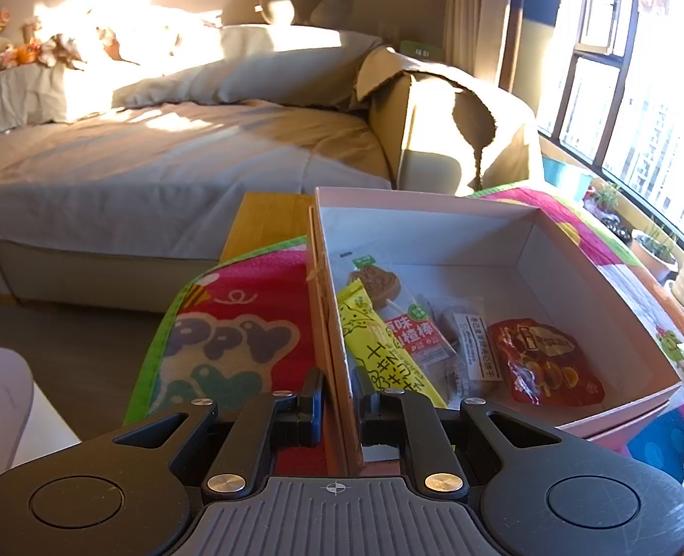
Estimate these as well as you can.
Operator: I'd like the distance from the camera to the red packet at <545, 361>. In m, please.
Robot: Roughly 0.210 m from the viewpoint.
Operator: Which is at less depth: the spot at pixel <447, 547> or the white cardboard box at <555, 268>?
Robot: It's the spot at pixel <447, 547>.
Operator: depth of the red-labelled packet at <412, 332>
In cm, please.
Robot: That's 22.8 cm.
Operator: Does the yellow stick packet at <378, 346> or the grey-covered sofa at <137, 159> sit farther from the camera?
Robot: Farther: the grey-covered sofa
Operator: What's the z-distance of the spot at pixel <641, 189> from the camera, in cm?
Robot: It's roughly 194.4 cm from the lens.
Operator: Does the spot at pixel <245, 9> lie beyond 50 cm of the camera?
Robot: Yep
